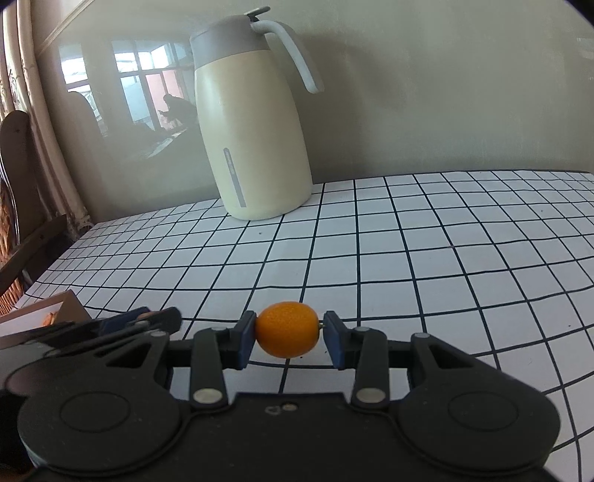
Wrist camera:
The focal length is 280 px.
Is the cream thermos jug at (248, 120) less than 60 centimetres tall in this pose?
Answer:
Yes
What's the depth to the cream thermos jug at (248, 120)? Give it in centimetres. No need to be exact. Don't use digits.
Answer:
Twenty-nine centimetres
